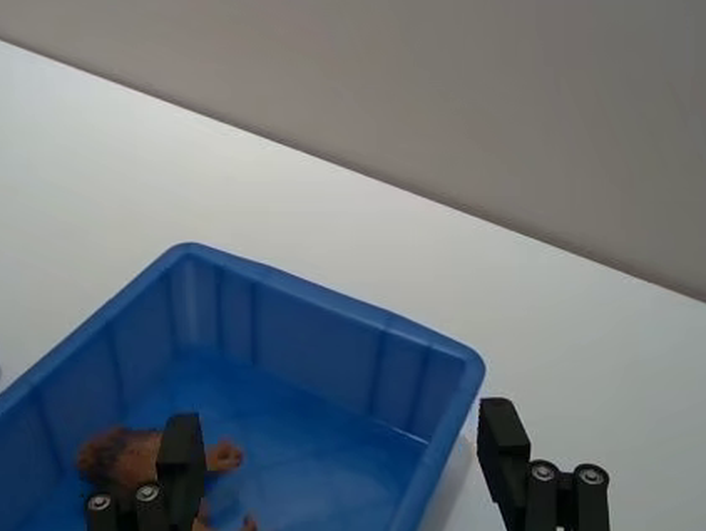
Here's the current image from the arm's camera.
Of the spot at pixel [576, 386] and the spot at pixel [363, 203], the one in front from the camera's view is the spot at pixel [576, 386].
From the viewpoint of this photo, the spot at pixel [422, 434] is 35.2 cm away.
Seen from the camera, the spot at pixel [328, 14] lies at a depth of 50.6 cm.
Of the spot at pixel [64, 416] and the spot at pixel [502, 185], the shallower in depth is the spot at pixel [64, 416].
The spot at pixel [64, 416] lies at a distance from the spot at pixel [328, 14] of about 35.5 cm.
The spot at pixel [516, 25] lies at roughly 44.4 cm from the camera.
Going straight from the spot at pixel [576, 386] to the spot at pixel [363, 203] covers 21.6 cm.
